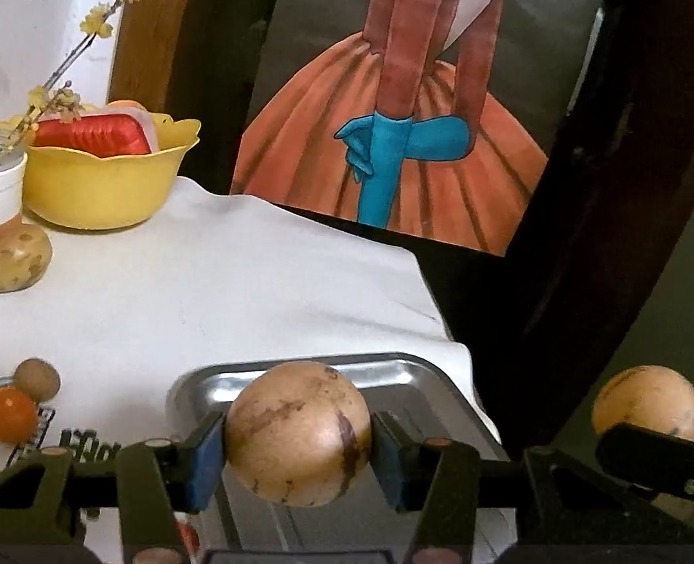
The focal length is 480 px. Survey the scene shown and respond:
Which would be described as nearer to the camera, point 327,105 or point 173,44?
point 173,44

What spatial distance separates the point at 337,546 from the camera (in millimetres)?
229

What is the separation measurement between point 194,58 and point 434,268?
24.69 inches

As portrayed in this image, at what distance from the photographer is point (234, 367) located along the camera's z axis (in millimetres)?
311

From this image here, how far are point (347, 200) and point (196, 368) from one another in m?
0.614

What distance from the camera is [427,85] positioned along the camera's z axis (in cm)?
79.4

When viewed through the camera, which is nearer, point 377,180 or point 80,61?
point 80,61

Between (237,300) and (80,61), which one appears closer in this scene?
(237,300)

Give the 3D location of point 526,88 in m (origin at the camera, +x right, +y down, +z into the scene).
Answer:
(0.353, -0.373, 0.823)

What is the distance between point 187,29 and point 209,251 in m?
0.314

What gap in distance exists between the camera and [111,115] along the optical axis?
38.6 cm

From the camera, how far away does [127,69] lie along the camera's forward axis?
50.6cm

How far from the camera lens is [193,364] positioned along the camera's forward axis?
1.053 feet

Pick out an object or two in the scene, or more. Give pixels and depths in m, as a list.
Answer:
- metal tray (395, 376): 0.364 m
- bench (229, 297): 0.409 m
- round tan fruit (297, 434): 0.123 m

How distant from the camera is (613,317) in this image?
80.8cm

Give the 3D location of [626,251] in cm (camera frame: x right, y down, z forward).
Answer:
(54.2, -6.5, 80.7)

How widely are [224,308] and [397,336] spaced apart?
15.6 cm

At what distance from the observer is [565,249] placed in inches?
39.10
